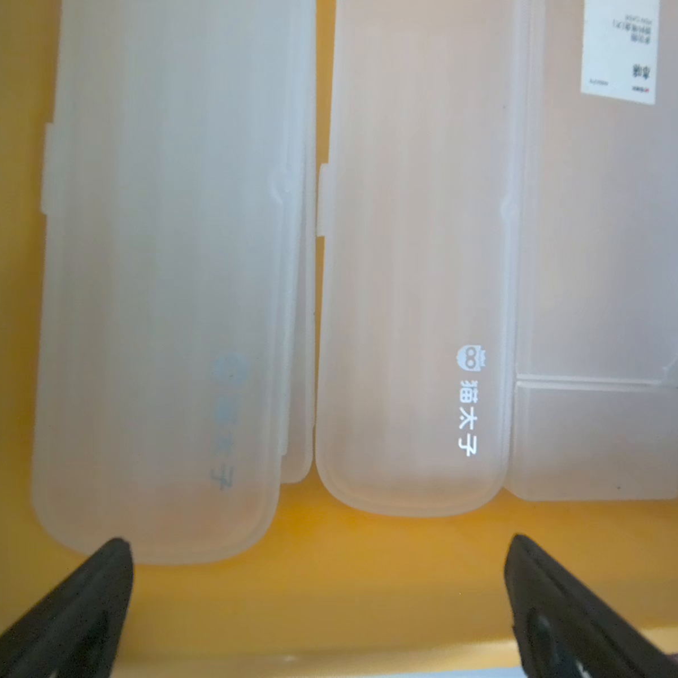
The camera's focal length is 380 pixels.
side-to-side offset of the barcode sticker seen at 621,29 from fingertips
Something like 11.8 cm right.

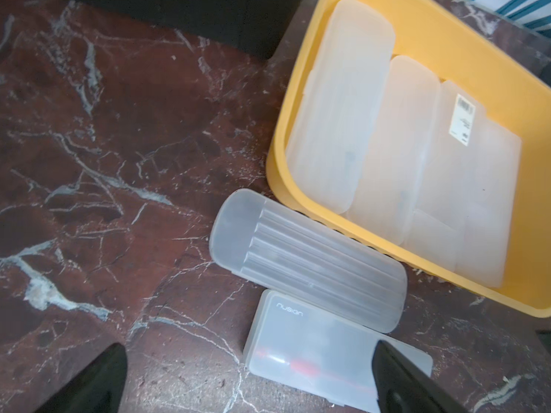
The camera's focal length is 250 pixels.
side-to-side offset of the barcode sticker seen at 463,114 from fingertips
Something like 26.5 cm right.

